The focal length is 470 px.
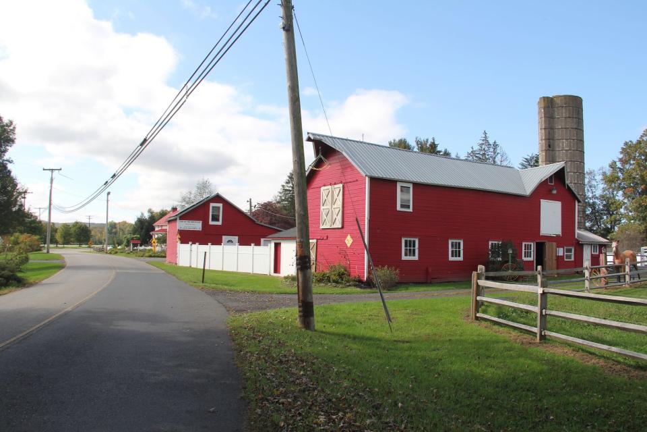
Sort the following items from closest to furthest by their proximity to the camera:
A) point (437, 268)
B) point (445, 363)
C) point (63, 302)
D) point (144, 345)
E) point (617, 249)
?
point (445, 363), point (144, 345), point (63, 302), point (617, 249), point (437, 268)

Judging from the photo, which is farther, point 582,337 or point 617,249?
point 617,249

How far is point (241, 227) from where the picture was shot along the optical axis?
45250 millimetres

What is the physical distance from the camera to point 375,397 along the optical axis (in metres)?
5.88

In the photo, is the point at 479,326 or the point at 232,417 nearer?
the point at 232,417

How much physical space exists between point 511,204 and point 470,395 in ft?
79.7

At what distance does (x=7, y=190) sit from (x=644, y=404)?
142 feet

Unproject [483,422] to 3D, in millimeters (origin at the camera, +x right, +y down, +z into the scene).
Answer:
(1811, 2329, 5281)

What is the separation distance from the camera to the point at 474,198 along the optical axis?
2659cm

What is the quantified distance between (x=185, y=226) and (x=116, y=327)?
32.4 meters

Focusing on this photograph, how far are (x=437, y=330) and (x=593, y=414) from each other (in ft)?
14.3

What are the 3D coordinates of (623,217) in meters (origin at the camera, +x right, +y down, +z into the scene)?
(28.18, 0.16, 43.81)

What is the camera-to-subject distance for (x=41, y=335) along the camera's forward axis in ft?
31.3

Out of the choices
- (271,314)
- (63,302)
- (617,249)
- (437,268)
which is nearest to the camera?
(271,314)

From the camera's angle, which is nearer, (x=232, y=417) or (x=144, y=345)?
(x=232, y=417)

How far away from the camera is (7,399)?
18.8 ft

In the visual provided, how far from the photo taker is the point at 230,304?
582 inches

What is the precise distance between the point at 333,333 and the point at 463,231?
59.5 feet

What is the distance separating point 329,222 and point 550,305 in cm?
1362

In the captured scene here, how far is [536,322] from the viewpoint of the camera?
9844 millimetres

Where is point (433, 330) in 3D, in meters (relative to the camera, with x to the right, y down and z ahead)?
(2.30, 2.40, 9.79)

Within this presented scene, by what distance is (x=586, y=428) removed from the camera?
5152 millimetres

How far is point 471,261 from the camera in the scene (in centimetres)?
2633
